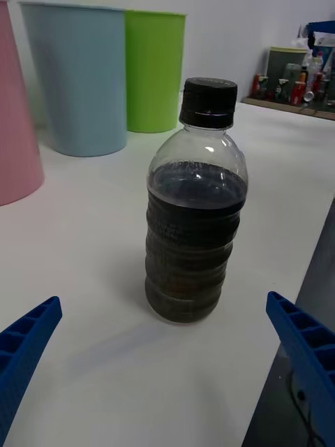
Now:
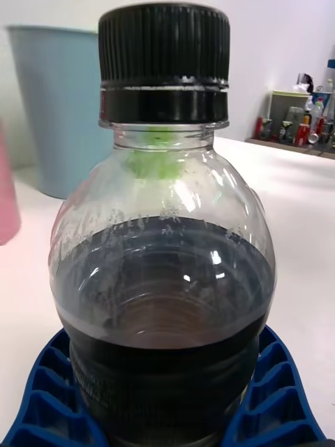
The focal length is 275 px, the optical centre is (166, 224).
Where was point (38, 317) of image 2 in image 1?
[71, 238]
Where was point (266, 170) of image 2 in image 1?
[253, 129]
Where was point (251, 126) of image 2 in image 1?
[248, 85]
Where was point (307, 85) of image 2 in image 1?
[306, 39]
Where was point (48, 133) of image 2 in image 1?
[60, 98]
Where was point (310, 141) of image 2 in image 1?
[306, 99]
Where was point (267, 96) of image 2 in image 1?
[265, 53]
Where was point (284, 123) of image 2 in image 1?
[280, 81]
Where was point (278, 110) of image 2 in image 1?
[275, 67]
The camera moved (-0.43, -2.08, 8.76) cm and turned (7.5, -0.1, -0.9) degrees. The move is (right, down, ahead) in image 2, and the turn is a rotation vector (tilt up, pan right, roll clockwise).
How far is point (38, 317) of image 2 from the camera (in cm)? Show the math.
Same point in image 1: (71, 238)
Lens distortion: small
Without the rotation = (71, 238) rotated by (-7.5, 0.1, 0.9) degrees = (70, 273)
Disparity in y = 273 - 317 = -44 px
Pixels from centre = 273 - 224 = 49 px
Depth = (focal length * move down - pixels from centre * move ahead) / disparity = (275 * (-2.08) - 49 * 8.76) / (-44) = (-572 - 429.24) / (-44) = -1001.24 / (-44) = 22.8 cm
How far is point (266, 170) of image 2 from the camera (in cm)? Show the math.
Same point in image 1: (253, 129)
Lens distortion: small
Without the rotation = (253, 129) rotated by (-7.5, 0.1, 0.9) degrees = (252, 169)
Disparity in x = 252 - 266 = -14 px
Pixels from centre = 252 - 166 = 86 px
Depth = (focal length * move right - pixels from centre * move ahead) / disparity = (275 * (-0.43) - 86 * 8.76) / (-14) = (-118.25 - 753.36) / (-14) = -871.61 / (-14) = 62.3 cm
